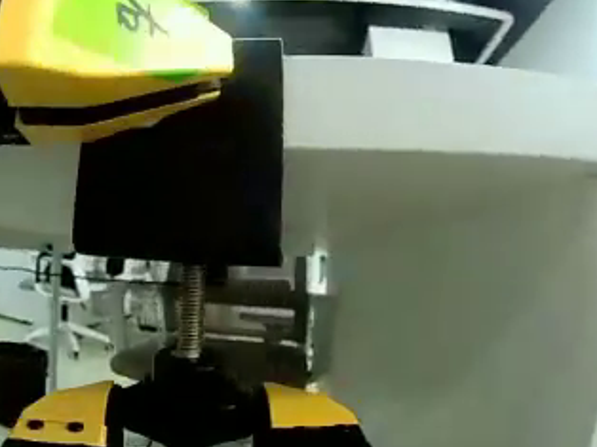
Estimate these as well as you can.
what depth is the spot at [436, 10] at
about 3.03 m
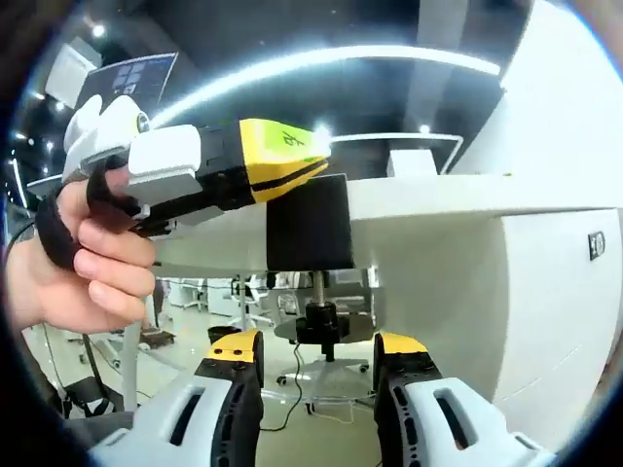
what depth is the spot at [478, 338] at
about 0.12 m
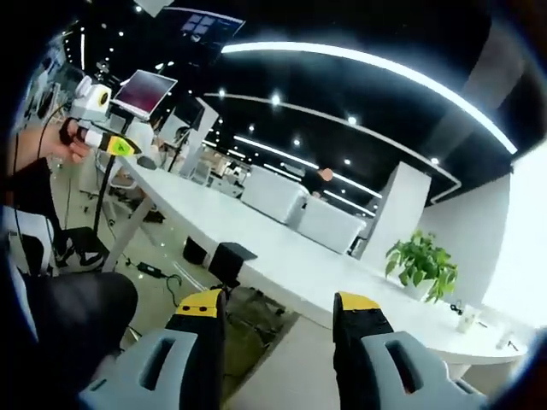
what depth is the spot at [426, 269] at
about 0.57 m
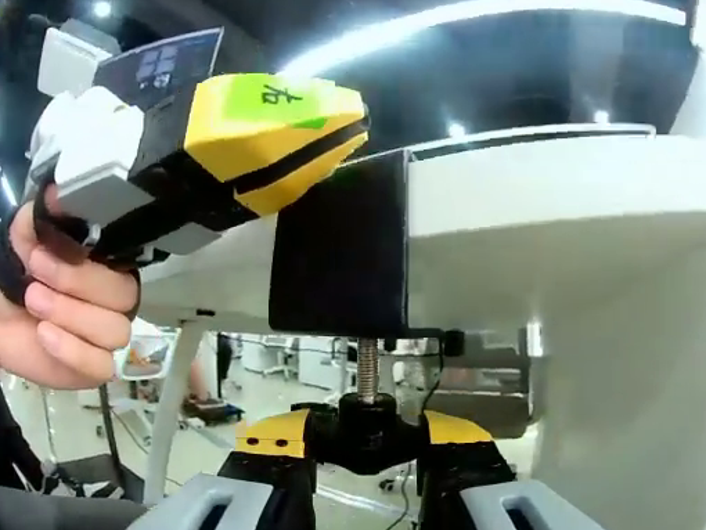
what depth is the spot at [262, 215] at
about 0.09 m
